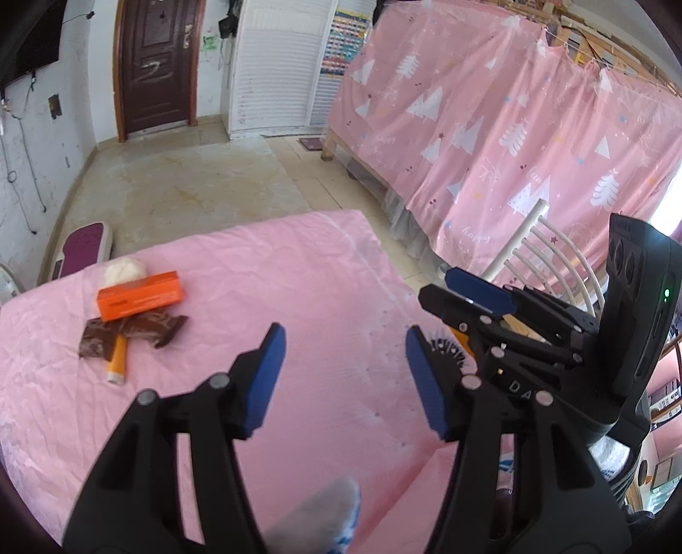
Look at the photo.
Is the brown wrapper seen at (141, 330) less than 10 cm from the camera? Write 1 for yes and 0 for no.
0
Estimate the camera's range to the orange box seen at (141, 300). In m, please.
0.186 m.
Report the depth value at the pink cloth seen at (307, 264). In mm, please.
285 mm.
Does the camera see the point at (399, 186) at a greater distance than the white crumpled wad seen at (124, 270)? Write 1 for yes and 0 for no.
1
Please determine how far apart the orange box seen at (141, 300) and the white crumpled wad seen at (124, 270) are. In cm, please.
4.1 cm.
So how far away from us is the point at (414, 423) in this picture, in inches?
7.8 in.
